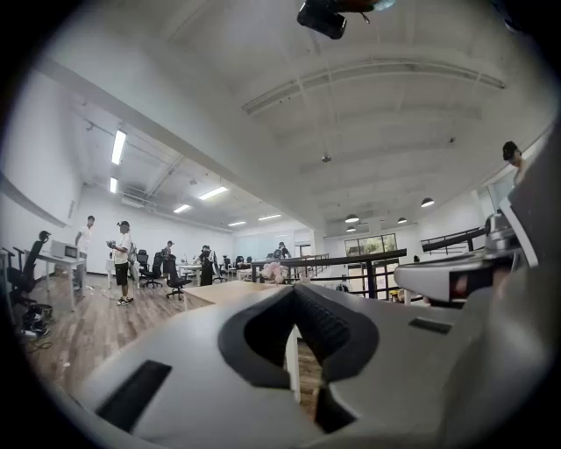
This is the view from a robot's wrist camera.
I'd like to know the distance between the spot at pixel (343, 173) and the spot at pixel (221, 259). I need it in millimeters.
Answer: Just about 5992 millimeters.
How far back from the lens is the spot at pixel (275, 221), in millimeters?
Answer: It's roughly 5762 millimeters from the lens.
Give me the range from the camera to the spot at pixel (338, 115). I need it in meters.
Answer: Roughly 1.907 meters from the viewpoint.
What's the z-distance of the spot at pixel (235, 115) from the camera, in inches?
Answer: Its depth is about 57.0 inches.
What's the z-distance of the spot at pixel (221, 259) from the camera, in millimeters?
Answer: It's about 5572 millimeters away.
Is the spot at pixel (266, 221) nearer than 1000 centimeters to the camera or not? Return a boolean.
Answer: true
